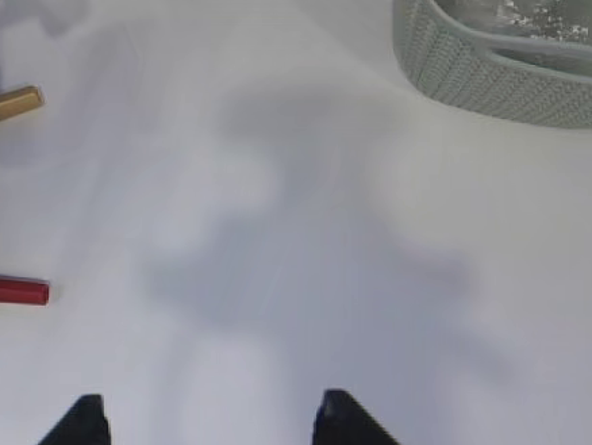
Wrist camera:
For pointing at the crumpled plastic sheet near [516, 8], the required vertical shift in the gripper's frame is up.
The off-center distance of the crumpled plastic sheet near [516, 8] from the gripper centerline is 0.171 m right.
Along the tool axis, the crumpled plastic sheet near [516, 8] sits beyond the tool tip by 0.281 m.
